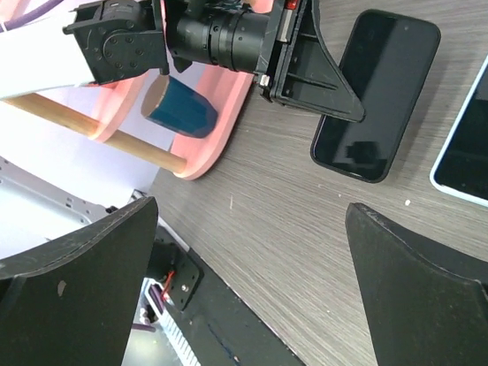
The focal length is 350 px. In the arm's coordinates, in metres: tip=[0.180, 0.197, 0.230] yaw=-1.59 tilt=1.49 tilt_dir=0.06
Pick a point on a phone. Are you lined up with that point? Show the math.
Phone: pixel (391, 49)
Going straight down, the gripper lands at: (450, 294)
Offset right in the picture ≈ 0.038 m, ignoring height (the point only appears left of the landing spot because of the viewpoint)
Offset up in the picture ≈ 0.191 m
Picture right, in the arm's axes = (cos(yaw), sin(yaw)) = (cos(-1.59), sin(-1.59)) = (-0.019, -1.000)
Picture up, in the arm's axes = (-sin(yaw), cos(yaw)) = (1.000, -0.019)
Move = offset right * picture right + offset up * picture up = 0.038 * (-0.019, -1.000) + 0.191 * (1.000, -0.019) = (0.190, -0.042) m
New position = tip + move = (0.180, 0.197) + (0.190, -0.042) = (0.370, 0.155) m
Distance to move = sqrt(0.190^2 + (-0.042)^2) = 0.195 m
Lined up (within 0.02 m)? 0.195 >= 0.02, so no
